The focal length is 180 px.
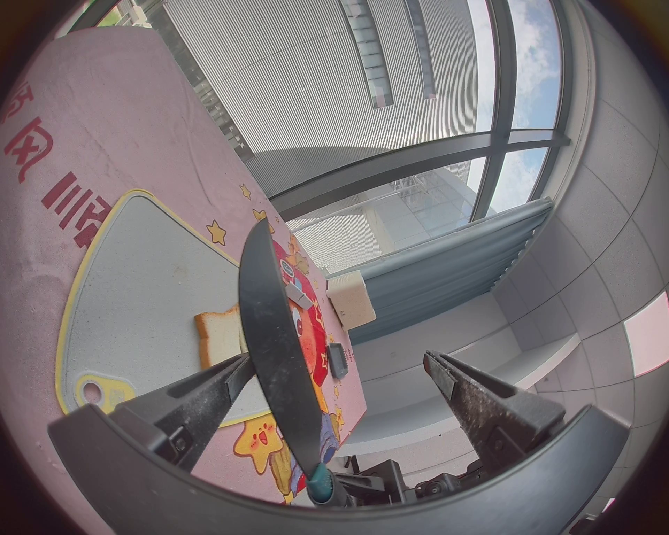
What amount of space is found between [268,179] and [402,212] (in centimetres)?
83.3

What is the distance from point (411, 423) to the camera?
202.8cm

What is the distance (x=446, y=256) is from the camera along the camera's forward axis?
1.15 metres

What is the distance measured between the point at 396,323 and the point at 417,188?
76.00 inches

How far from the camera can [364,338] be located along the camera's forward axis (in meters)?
2.67

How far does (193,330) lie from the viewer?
0.14m

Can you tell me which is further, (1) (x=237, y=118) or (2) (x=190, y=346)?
(1) (x=237, y=118)

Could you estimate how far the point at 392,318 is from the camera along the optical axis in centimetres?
216.3

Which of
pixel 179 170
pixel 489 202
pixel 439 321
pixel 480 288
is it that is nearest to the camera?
pixel 179 170

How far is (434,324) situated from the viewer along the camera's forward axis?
262.1 centimetres

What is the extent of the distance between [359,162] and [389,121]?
0.25 meters

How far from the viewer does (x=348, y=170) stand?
0.82m

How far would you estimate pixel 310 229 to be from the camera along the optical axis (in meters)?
1.09

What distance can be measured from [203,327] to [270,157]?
842mm

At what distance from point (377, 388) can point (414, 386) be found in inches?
22.38

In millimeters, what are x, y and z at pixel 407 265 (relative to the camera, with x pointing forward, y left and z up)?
(1165, -488, 10)

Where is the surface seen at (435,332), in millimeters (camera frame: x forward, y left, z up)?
(2565, -1602, -1030)

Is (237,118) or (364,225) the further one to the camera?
(364,225)

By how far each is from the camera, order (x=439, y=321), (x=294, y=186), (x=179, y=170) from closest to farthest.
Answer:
(x=179, y=170) < (x=294, y=186) < (x=439, y=321)

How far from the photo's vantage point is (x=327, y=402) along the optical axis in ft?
1.19

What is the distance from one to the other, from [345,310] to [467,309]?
2827 millimetres

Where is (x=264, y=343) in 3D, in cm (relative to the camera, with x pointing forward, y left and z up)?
(6.9, 2.9, -3.1)

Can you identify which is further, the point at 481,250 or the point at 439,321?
the point at 439,321
